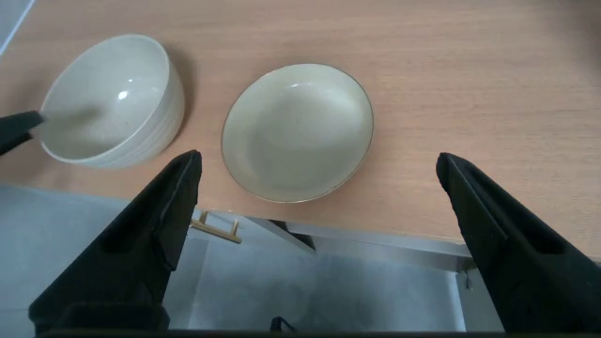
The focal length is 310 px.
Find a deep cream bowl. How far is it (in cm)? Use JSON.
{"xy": [107, 99], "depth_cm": 36.3}
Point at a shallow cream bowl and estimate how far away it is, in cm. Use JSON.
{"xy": [296, 131], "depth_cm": 31.6}
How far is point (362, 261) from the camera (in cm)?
94.6
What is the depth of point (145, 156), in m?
0.315
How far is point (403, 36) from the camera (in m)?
0.341
